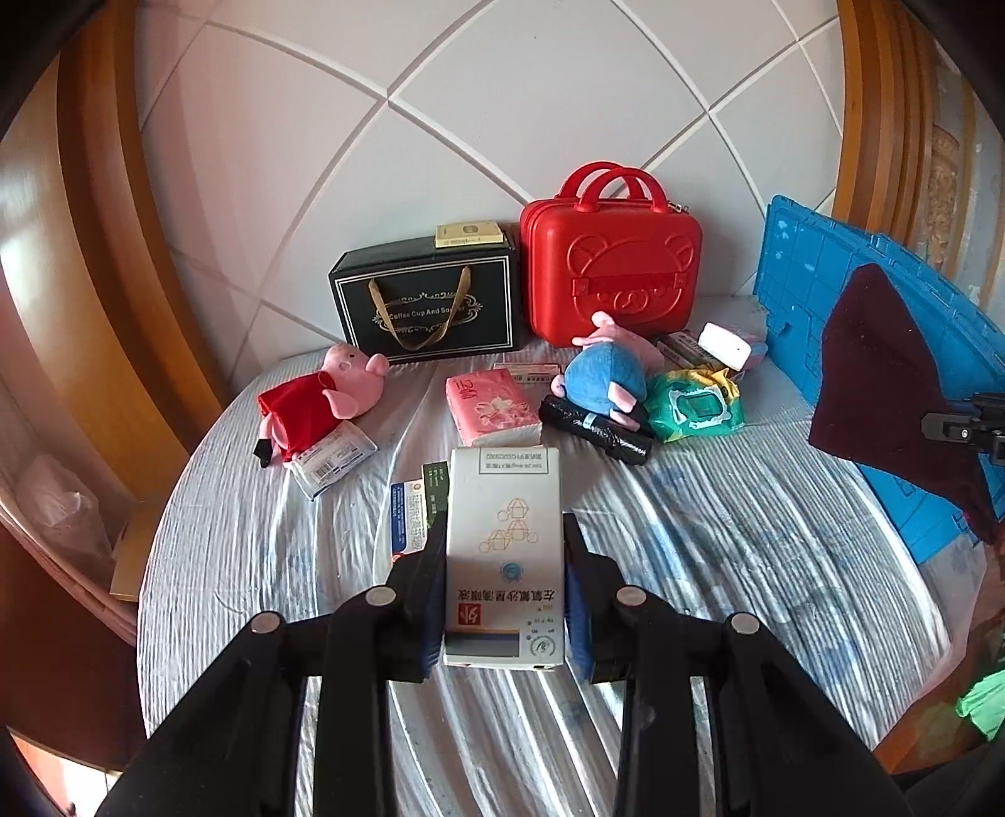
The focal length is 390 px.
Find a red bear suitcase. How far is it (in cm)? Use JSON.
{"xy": [613, 269], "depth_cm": 51.7}
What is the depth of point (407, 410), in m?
0.528
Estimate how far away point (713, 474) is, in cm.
43.3
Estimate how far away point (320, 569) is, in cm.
36.0
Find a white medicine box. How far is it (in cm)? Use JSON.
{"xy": [504, 541], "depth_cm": 9.6}
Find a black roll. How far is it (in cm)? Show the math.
Position in the image: (597, 430)
Opposite edges: (540, 406), (650, 456)
Size in the image = sqrt((650 - 540)^2 + (456 - 406)^2) = 121 px
Real size ≈ 15.0 cm
Depth = focal length * real size / size in the image = 390 * 15.0 / 121 = 48.3 cm
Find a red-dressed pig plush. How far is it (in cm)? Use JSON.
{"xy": [313, 396], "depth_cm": 44.9}
